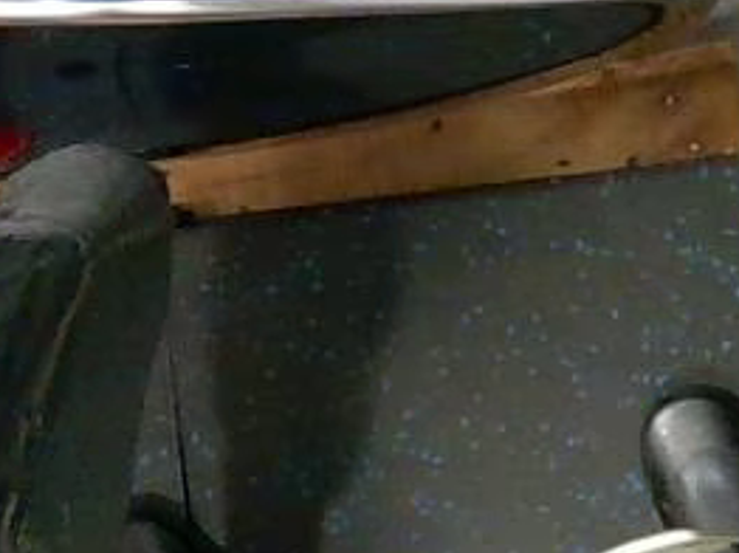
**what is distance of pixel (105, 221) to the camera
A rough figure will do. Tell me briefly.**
I'd estimate 8 centimeters.

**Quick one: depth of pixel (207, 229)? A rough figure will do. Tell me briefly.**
Somewhere near 71 centimeters.

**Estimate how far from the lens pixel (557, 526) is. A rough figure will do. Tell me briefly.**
About 67 centimeters.

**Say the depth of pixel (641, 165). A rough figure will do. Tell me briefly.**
Somewhere near 69 centimeters.

